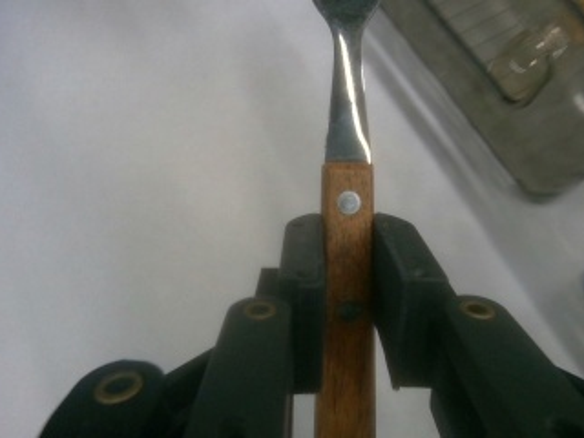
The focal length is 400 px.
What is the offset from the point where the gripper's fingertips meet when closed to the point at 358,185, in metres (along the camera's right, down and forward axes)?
(0.000, -0.014, -0.028)

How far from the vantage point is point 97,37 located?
21.3 centimetres

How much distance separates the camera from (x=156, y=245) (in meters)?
0.178

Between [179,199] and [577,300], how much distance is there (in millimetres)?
175

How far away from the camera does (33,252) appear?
0.597 feet

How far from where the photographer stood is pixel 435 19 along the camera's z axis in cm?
16.5

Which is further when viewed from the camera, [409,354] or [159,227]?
[159,227]

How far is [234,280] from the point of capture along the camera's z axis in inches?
6.73

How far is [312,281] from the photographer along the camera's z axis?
68 mm

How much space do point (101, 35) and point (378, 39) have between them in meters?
0.146

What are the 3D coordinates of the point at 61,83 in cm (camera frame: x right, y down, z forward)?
(-11.7, -6.9, 20.7)

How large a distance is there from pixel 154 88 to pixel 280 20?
0.241ft

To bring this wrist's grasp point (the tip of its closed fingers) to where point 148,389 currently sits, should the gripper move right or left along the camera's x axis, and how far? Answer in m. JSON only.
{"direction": "left", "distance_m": 0.034}

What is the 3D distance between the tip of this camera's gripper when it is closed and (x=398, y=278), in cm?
4.3

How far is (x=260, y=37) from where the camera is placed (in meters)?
0.205

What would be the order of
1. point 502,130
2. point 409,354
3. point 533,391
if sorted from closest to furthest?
point 533,391 → point 409,354 → point 502,130

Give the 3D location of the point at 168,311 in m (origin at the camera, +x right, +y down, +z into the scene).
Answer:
(-0.052, 0.039, 0.170)

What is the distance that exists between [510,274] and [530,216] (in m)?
0.028

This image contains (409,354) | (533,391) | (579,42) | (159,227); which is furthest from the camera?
(159,227)

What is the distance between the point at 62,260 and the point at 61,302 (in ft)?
0.061

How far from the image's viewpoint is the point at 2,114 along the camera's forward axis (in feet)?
0.671

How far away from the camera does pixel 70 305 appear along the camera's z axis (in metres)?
0.174

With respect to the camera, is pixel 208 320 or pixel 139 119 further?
pixel 139 119

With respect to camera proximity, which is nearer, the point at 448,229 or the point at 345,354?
the point at 345,354

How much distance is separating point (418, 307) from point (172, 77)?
0.592 feet

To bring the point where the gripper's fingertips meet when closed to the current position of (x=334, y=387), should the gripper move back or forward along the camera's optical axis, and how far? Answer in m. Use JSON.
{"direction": "back", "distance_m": 0.028}

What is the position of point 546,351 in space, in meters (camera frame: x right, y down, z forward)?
(0.101, 0.053, 0.152)
